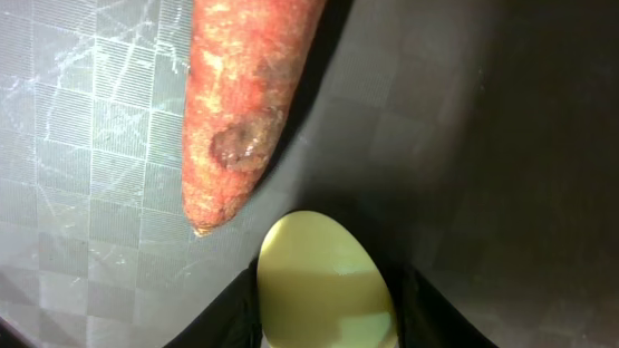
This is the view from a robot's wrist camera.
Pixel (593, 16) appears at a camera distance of 7.1cm.
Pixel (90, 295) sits 9.8cm from the camera.
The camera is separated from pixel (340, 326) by 8.4cm.
